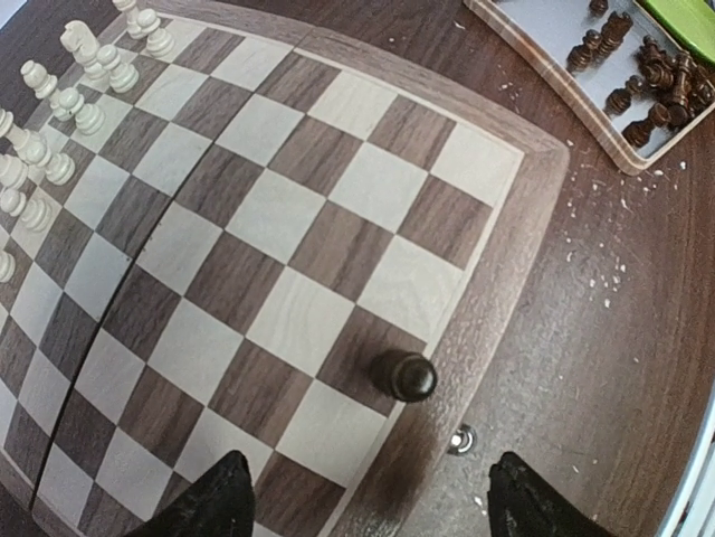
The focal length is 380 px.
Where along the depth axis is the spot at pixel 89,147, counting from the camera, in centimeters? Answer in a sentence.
The estimated depth of the spot at pixel 89,147 from the camera is 14.7 centimeters.
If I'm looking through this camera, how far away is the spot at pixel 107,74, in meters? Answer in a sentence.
From where the picture was taken, the spot at pixel 107,74 is about 0.157 meters away.
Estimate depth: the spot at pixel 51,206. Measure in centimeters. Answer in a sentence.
Looking through the camera, the spot at pixel 51,206 is about 13.9 centimeters away.
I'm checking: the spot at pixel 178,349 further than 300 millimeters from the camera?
no
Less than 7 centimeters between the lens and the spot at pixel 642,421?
no
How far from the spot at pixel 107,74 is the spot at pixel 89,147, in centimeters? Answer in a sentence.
The direct distance between the spot at pixel 89,147 and the spot at pixel 107,74 works out to 5.1 centimeters.
